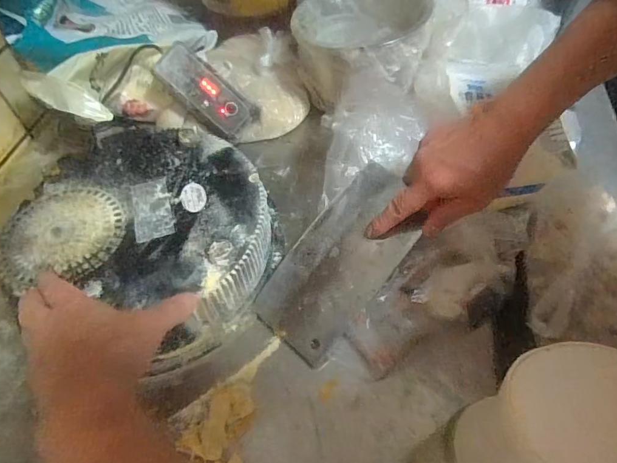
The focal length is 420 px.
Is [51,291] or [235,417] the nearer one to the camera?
[51,291]

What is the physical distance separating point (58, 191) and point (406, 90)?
41.8cm

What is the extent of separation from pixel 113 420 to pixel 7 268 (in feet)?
0.776

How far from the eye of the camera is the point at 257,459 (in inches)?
13.33

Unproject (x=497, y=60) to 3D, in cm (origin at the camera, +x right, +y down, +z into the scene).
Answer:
(22.8, -20.6, 49.6)

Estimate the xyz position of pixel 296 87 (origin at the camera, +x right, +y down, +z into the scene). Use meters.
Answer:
(-0.016, -0.201, 0.581)

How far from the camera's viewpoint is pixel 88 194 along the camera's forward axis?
0.423 meters

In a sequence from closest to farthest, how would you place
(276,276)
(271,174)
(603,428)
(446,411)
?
(603,428) → (446,411) → (276,276) → (271,174)

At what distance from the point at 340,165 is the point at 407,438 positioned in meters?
0.264

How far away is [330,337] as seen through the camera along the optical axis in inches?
15.11

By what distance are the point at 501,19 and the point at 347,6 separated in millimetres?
216

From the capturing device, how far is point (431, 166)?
0.347 meters

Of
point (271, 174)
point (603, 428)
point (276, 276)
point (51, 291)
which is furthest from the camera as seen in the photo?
point (271, 174)

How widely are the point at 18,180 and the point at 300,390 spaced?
0.449 meters

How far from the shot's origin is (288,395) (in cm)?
36.8

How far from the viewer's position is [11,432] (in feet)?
1.169

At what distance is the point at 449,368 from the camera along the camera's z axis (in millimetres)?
372

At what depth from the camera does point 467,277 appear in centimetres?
38.5

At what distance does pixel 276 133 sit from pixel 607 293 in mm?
414

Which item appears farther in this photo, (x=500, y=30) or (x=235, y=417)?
(x=500, y=30)

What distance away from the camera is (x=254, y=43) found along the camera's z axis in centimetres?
61.3

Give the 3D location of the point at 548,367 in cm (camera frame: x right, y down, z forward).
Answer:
(9.6, 5.5, 16.5)

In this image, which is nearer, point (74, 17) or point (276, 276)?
point (276, 276)
